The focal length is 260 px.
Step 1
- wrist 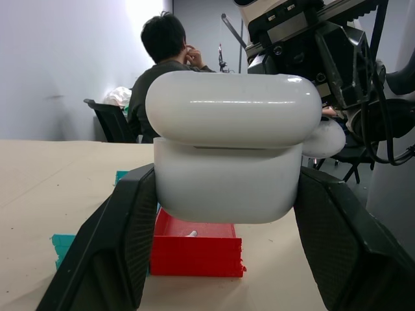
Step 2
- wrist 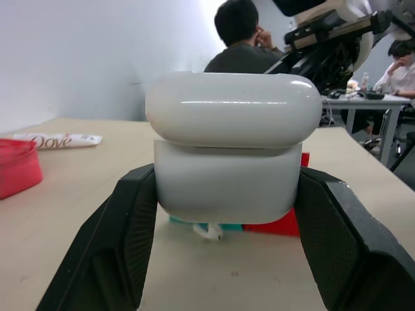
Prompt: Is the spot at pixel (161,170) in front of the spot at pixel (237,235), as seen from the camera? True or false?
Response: True.

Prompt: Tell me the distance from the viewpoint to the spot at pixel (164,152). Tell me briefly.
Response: About 8.5 centimetres from the camera.

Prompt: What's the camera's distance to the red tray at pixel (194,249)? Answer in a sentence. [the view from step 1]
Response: I'd say 22.1 centimetres.

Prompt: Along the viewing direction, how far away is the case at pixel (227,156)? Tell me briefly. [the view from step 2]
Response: 8.2 centimetres from the camera.

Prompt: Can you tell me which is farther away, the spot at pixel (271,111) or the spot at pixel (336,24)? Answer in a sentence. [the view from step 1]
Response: My answer is the spot at pixel (336,24).

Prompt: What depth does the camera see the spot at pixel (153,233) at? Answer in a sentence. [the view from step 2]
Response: The spot at pixel (153,233) sits about 8.5 centimetres away.

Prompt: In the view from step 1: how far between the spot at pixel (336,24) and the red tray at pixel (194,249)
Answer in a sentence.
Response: It's about 19.2 centimetres.

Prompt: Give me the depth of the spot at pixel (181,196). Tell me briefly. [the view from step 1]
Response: Approximately 8.5 centimetres.

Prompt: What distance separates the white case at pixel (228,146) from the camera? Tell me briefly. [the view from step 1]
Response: Roughly 7.9 centimetres from the viewpoint.

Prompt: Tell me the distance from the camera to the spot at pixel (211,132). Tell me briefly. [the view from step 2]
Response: Approximately 7.7 centimetres.

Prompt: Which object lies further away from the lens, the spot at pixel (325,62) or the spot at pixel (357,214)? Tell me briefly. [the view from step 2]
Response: The spot at pixel (325,62), by depth.

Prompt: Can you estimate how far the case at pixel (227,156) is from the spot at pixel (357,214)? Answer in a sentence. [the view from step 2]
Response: I get 3.9 centimetres.

